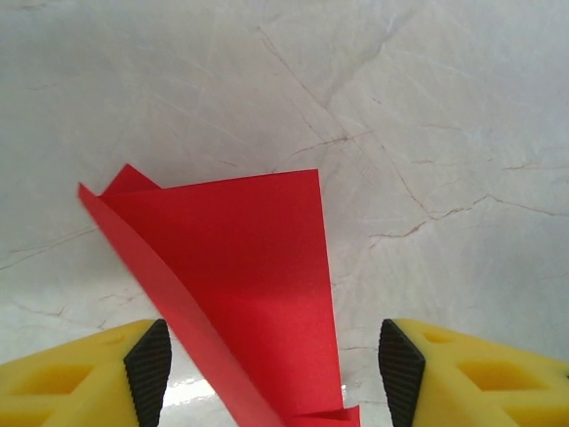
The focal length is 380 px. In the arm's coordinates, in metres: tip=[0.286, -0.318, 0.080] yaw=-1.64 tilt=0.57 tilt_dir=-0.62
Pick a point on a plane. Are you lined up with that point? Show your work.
Plane: pixel (248, 281)
Going straight down, the gripper lands at: (226, 290)
Offset right in the picture ≈ 0.008 m
Offset up in the picture ≈ 0.004 m
Picture right, in the arm's axes = (cos(yaw), sin(yaw)) = (cos(-1.64), sin(-1.64)) = (-0.069, -0.998)
Picture up, in the arm's axes = (-sin(yaw), cos(yaw)) = (0.998, -0.069)
Move = offset right · picture right + offset up · picture up = 0.008 · (-0.069, -0.998) + 0.004 · (0.998, -0.069) = (0.003, -0.008) m
Target = tip + move = (0.286, -0.318) + (0.003, -0.008) = (0.289, -0.326) m
Length of the move = √(0.003² + (-0.008)²) = 0.009 m
Lined up (within 0.02 m)? 0.009 < 0.02, so yes
